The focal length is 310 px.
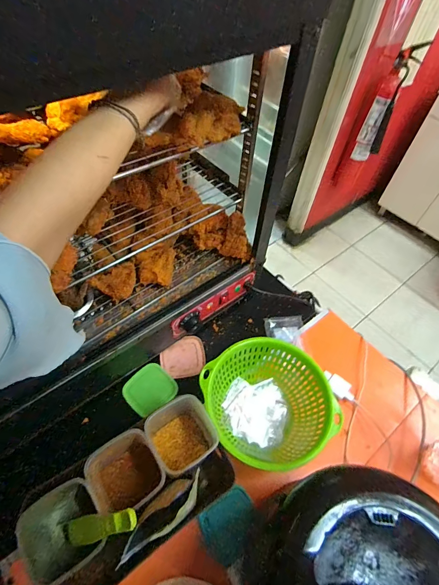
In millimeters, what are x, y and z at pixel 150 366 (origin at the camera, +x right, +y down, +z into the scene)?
(-146, 157, 657)

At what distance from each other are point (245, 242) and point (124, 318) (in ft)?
0.951

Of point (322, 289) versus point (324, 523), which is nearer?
point (324, 523)

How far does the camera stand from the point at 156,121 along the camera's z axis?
391 mm

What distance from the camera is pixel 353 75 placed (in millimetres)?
1247

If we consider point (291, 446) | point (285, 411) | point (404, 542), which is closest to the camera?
point (404, 542)

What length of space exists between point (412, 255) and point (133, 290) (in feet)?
6.296

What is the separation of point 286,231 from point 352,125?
0.654 meters

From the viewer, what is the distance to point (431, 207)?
5.960 feet

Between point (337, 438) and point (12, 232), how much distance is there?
0.651m

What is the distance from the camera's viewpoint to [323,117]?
140.1 centimetres

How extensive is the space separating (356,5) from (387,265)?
4.259 feet

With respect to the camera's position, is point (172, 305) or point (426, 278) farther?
point (426, 278)

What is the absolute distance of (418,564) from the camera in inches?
12.90

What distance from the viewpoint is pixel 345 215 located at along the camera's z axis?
2101mm

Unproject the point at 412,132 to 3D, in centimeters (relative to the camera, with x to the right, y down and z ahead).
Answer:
(110.2, -91.5, 176.8)

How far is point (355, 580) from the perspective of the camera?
1.041 feet

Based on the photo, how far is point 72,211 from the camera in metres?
0.257

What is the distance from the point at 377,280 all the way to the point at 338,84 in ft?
3.494

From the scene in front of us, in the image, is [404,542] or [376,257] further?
[376,257]

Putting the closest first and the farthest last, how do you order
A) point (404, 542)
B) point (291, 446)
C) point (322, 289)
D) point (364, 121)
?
point (404, 542) < point (291, 446) < point (364, 121) < point (322, 289)

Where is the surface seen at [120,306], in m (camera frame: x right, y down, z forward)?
(-0.195, 0.028, 0.609)

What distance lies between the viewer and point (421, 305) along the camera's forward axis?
5.681ft
